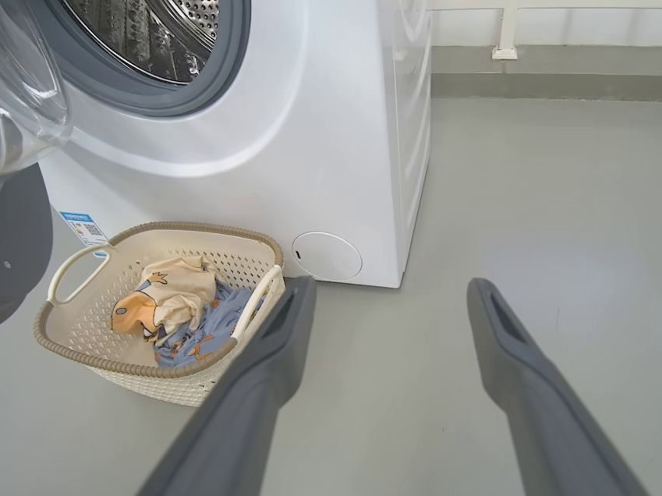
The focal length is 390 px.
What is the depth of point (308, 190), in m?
0.481
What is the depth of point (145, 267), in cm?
58.2
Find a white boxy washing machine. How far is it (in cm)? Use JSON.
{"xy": [242, 53], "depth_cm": 39.7}
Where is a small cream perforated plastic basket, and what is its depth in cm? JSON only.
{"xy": [72, 332], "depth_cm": 48.5}
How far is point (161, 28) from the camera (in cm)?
58.2
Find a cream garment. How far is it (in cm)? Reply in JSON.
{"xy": [177, 289], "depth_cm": 53.3}
